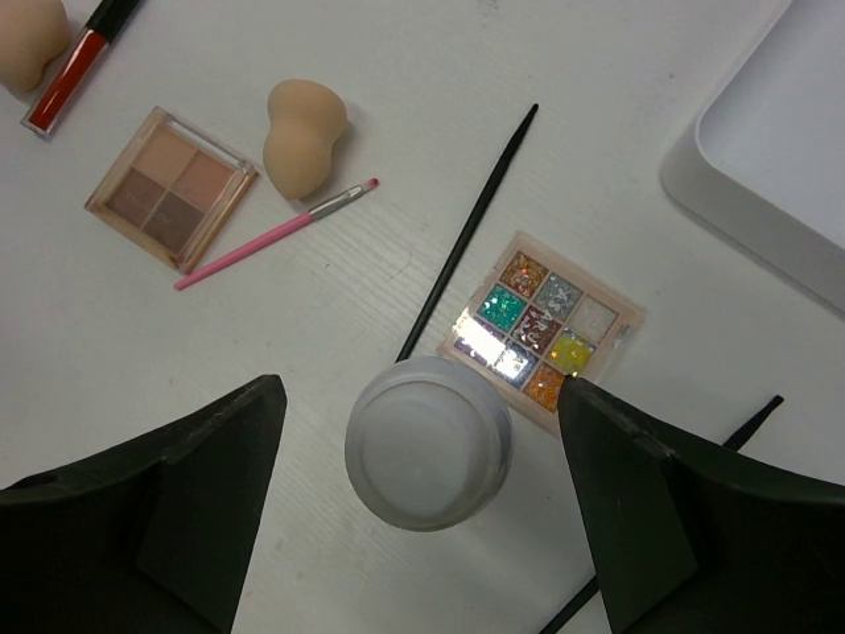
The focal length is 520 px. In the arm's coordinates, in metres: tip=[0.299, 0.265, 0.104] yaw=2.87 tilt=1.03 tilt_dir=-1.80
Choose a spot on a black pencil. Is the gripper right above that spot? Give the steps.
Black pencil: pixel (499, 171)
Going straight down, the gripper lands at: (418, 387)
Gap right in the image ≈ 0.032 m
Gap up in the image ≈ 0.110 m
Image right, in the arm's axes = (cos(yaw), sin(yaw)) = (cos(2.87), sin(2.87)) = (-0.963, 0.268)
Image up, in the arm's axes = (-sin(yaw), cos(yaw)) = (-0.268, -0.963)
Move = gap right × image right + gap up × image up = 0.032 × (-0.963, 0.268) + 0.110 × (-0.268, -0.963) = (-0.060, -0.097) m
Target = tip + move = (0.299, 0.265) + (-0.060, -0.097) = (0.239, 0.168) m
Length of the move = √((-0.060)² + (-0.097)²) = 0.114 m
Lined up (within 0.02 m)? 0.114 ≥ 0.02, so no
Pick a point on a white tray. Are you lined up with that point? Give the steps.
White tray: pixel (755, 165)
Going straight down, the gripper lands at: (418, 387)
Gap right in the image ≈ 0.154 m
Gap up in the image ≈ 0.107 m
Image right, in the arm's axes = (cos(yaw), sin(yaw)) = (cos(2.87), sin(2.87)) = (-0.963, 0.268)
Image up, in the arm's axes = (-sin(yaw), cos(yaw)) = (-0.268, -0.963)
Move = gap right × image right + gap up × image up = 0.154 × (-0.963, 0.268) + 0.107 × (-0.268, -0.963) = (-0.177, -0.062) m
Target = tip + move = (0.299, 0.265) + (-0.177, -0.062) = (0.122, 0.203) m
Length of the move = √((-0.177)² + (-0.062)²) = 0.188 m
Lined up (within 0.02 m)? 0.188 ≥ 0.02, so no
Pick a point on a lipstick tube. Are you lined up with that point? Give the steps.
Lipstick tube: pixel (66, 82)
Going straight down, the gripper lands at: (418, 387)
Gap right in the image ≈ -0.204 m
Gap up in the image ≈ 0.173 m
Image right, in the arm's axes = (cos(yaw), sin(yaw)) = (cos(2.87), sin(2.87)) = (-0.963, 0.268)
Image up, in the arm's axes = (-sin(yaw), cos(yaw)) = (-0.268, -0.963)
Move = gap right × image right + gap up × image up = -0.204 × (-0.963, 0.268) + 0.173 × (-0.268, -0.963) = (0.150, -0.221) m
Target = tip + move = (0.299, 0.265) + (0.150, -0.221) = (0.449, 0.044) m
Length of the move = √(0.150² + (-0.221)²) = 0.267 m
Lined up (within 0.02 m)? 0.267 ≥ 0.02, so no
